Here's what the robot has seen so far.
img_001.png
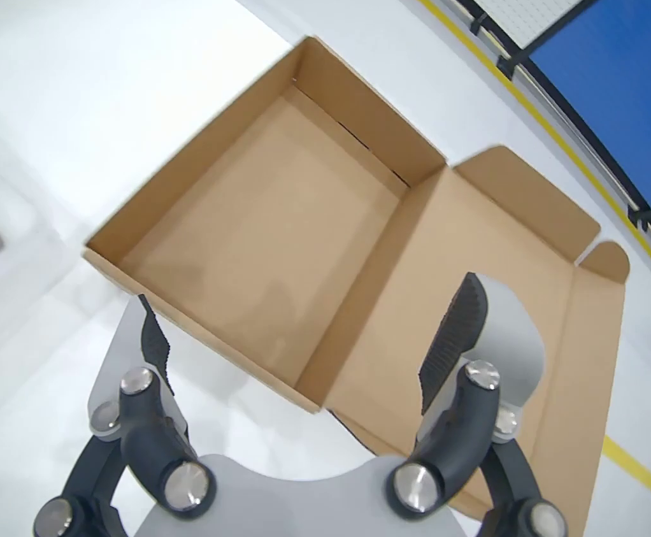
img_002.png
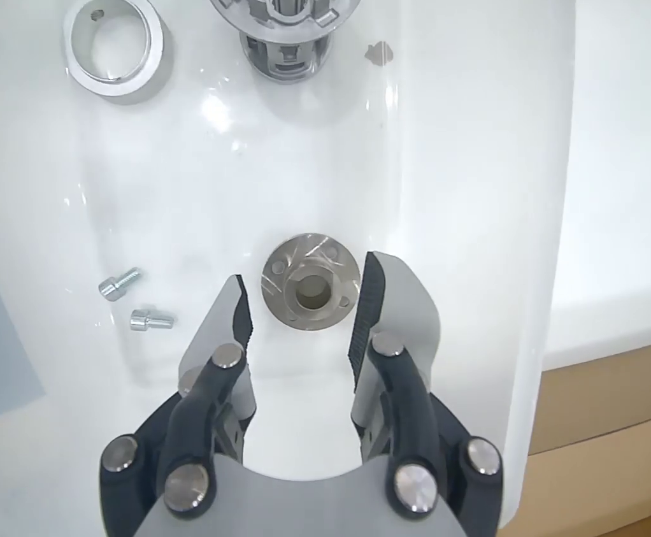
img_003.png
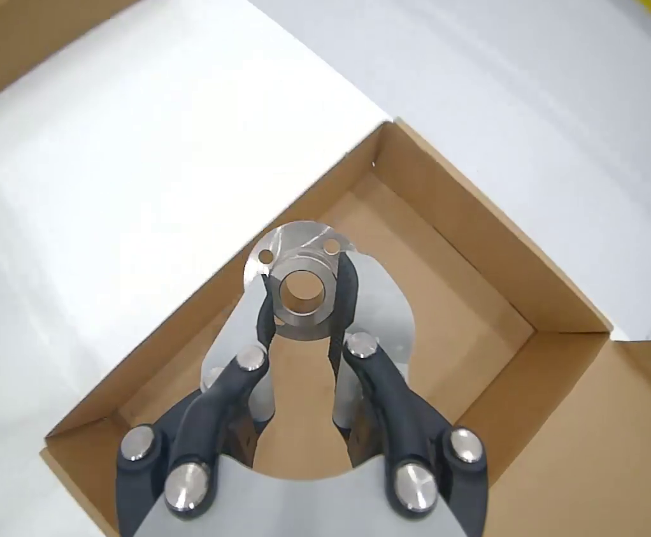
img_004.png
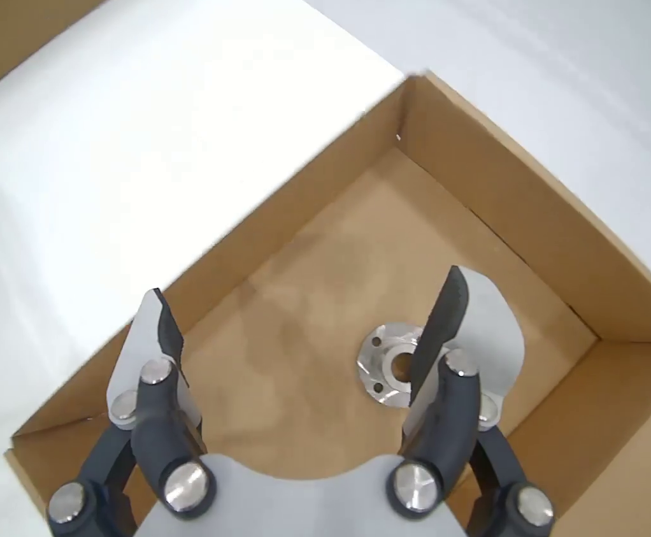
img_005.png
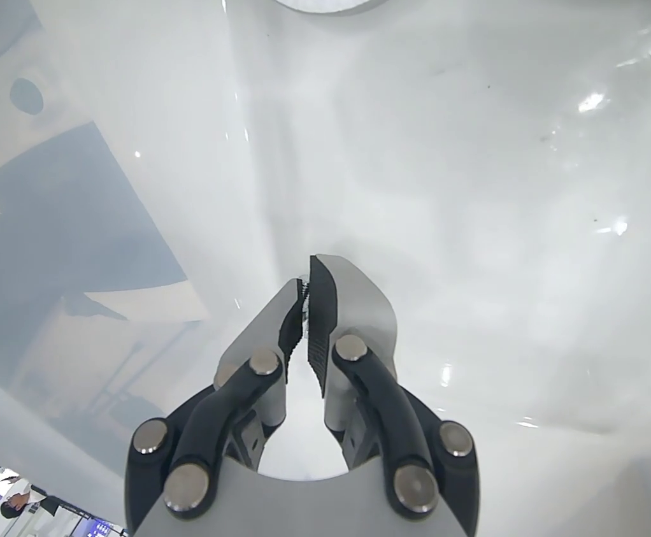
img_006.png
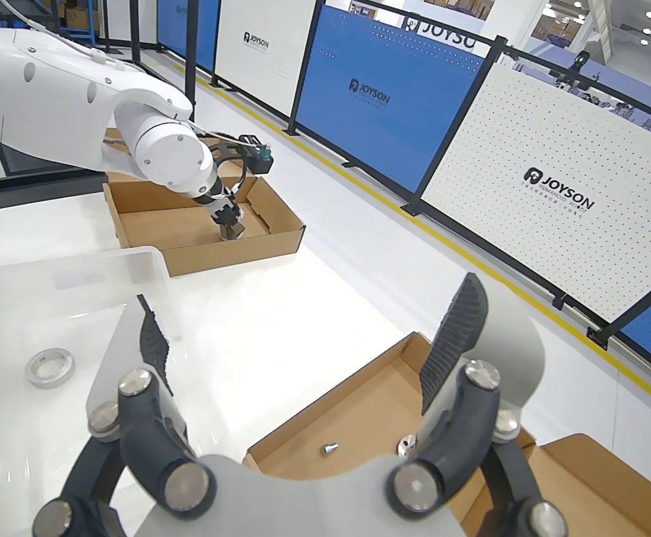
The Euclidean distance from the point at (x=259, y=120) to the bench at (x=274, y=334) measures 240.0 cm.
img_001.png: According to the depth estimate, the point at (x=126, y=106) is 28.4 cm from the camera.
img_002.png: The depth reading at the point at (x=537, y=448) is 15.4 cm.
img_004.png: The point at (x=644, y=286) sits 15.0 cm from the camera.
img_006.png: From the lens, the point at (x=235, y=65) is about 255.4 cm away.
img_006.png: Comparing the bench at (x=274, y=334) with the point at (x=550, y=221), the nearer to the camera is the bench at (x=274, y=334).
